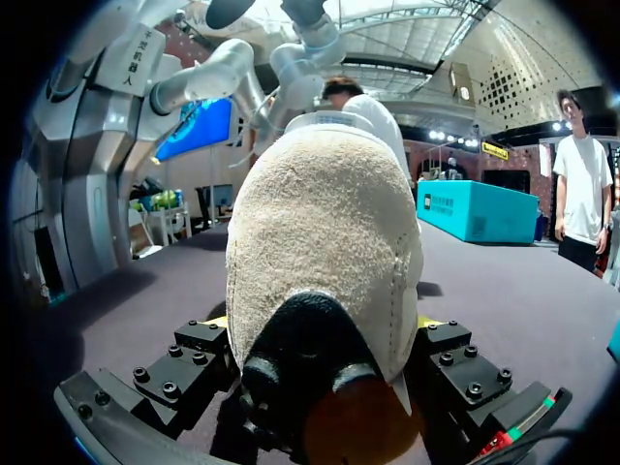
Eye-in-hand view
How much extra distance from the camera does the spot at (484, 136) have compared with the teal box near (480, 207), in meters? The gap is 3.71 m.
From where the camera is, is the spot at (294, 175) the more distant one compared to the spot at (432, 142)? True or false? False
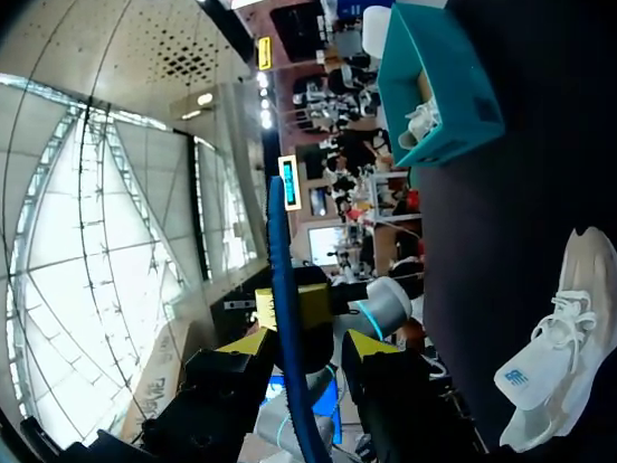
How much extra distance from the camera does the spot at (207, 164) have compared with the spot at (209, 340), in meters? The gap is 0.76 m.
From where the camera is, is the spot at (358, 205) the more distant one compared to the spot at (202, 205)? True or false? False
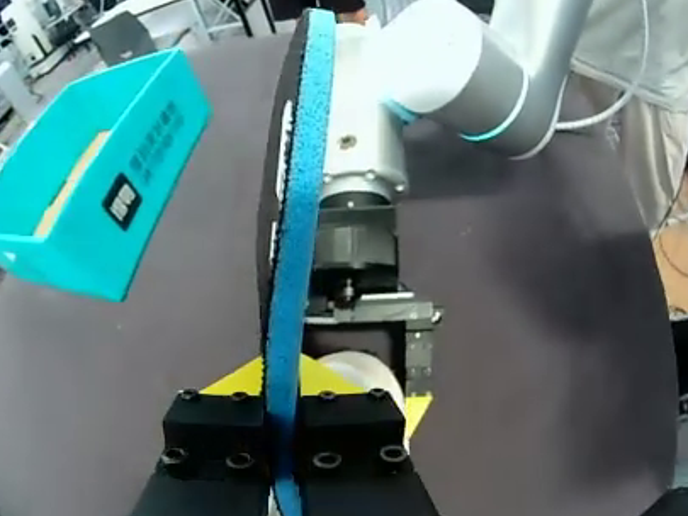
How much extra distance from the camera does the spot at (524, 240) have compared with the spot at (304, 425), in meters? The gap is 0.28 m.
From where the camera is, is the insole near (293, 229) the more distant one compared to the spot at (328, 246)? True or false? False
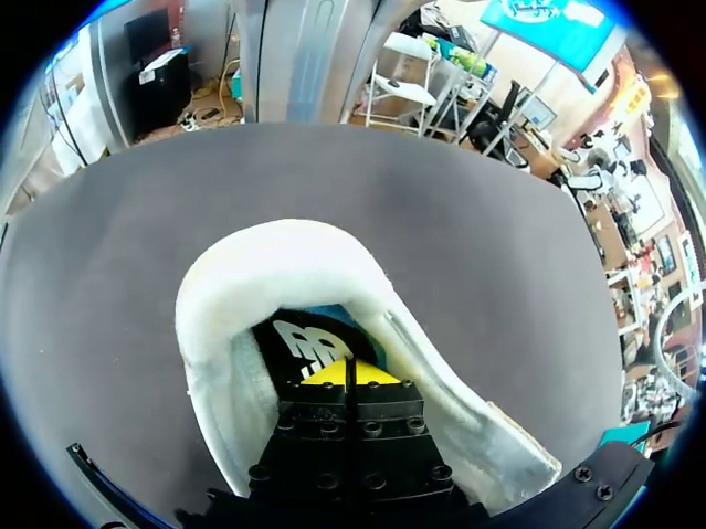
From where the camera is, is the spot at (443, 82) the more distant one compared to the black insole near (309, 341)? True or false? True
